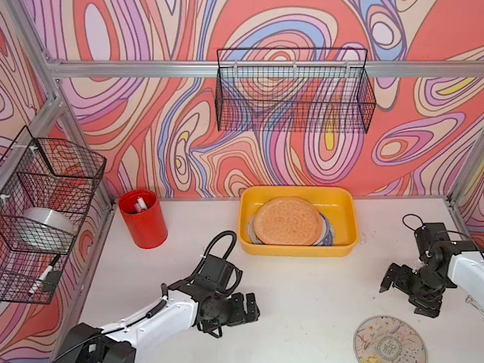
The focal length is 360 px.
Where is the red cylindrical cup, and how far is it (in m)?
(142, 211), 1.021 m
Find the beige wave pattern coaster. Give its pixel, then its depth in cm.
(388, 349), 89.8 cm
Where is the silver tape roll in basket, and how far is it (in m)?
(41, 229), 0.709 m
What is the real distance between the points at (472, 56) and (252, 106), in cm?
57.5
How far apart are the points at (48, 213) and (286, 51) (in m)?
0.668
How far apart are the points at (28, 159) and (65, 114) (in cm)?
23.4
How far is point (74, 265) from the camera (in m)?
1.064
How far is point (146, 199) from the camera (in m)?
1.056
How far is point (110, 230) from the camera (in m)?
1.152
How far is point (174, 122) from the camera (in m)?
1.054
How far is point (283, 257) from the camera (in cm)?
109.1
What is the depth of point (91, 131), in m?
1.055
